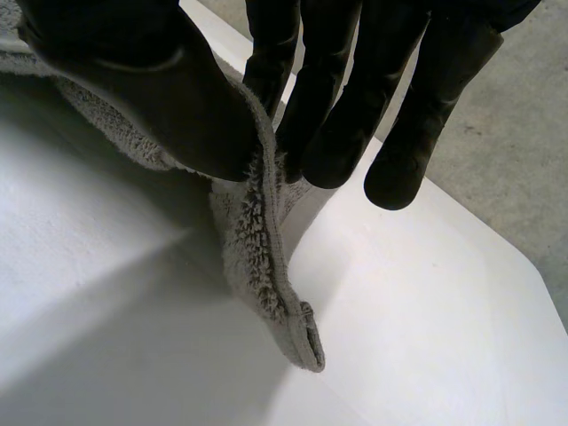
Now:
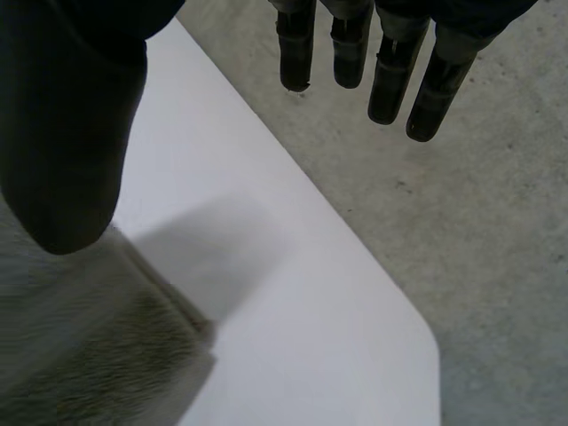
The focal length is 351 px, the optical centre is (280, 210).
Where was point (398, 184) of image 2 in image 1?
[466, 129]
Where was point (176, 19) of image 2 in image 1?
[247, 39]
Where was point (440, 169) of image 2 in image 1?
[504, 106]
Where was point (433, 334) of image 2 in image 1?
[529, 261]
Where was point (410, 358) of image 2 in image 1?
[516, 271]
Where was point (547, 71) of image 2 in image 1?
out of view
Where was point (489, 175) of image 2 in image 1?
[552, 99]
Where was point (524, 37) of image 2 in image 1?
out of view
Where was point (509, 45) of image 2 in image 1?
out of view
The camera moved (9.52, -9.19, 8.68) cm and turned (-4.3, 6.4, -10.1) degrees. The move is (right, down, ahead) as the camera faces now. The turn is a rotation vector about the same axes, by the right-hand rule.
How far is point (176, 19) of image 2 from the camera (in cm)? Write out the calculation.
Same point in image 1: (247, 39)
Lens distortion: small
Corrected for the turn = (247, 39) rotated by (4.3, -6.4, 10.1) degrees = (240, -4)
Disparity in x = 240 - 176 = 64 px
Pixels from centre = 240 - 280 = -40 px
Depth = (focal length × move right - pixels from centre × move ahead) / disparity = (351 × 9.52 - (-40) × 8.68) / 64 = (3341.52 - (-347.2)) / 64 = 3688.72 / 64 = 57.6 cm
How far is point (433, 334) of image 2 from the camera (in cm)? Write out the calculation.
Same point in image 1: (529, 261)
Lens distortion: small
Corrected for the turn = (529, 261) rotated by (4.3, -6.4, 10.1) degrees = (463, 268)
Disparity in y = 268 - 334 = -66 px
Pixels from centre = 268 - 210 = 58 px
Depth = (focal length × move down - pixels from centre × move ahead) / disparity = (351 × (-9.19) - 58 × 8.68) / (-66) = (-3225.69 - 503.44) / (-66) = -3729.13 / (-66) = 56.5 cm
